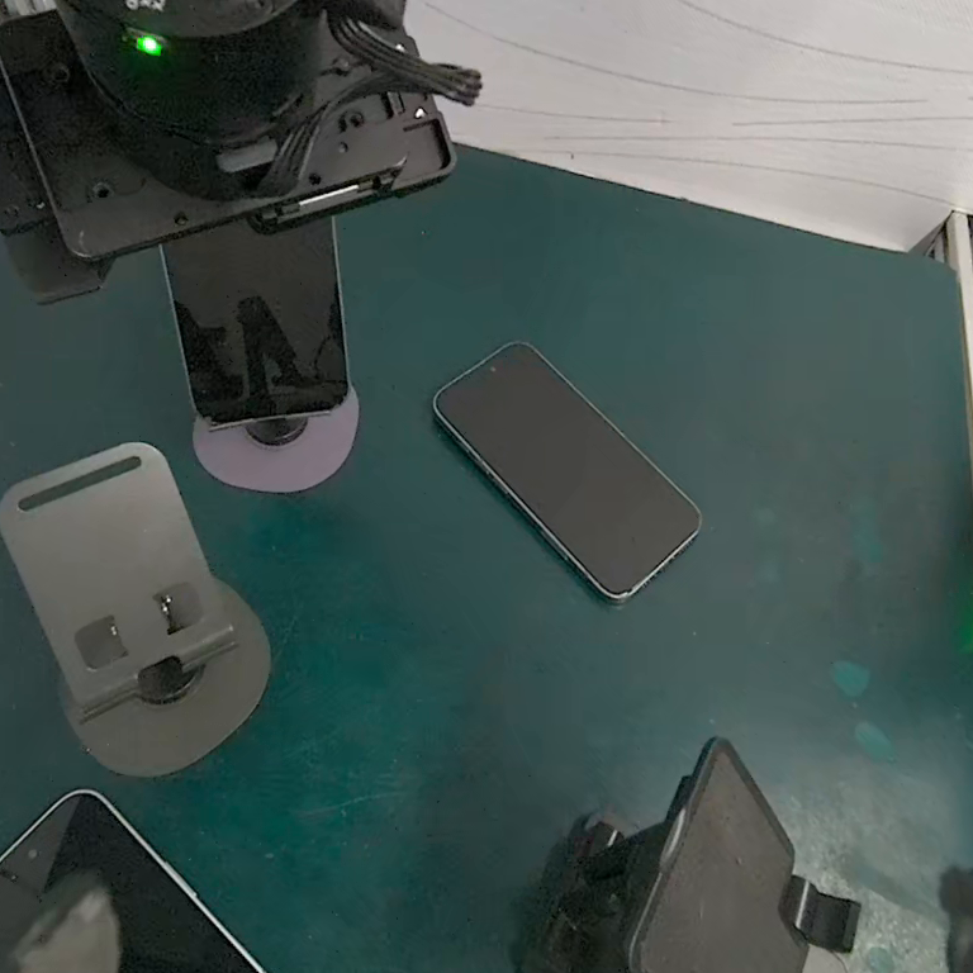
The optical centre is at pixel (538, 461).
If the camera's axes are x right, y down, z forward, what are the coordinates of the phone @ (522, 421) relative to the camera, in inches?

[-0.2, -0.5, 18.3]

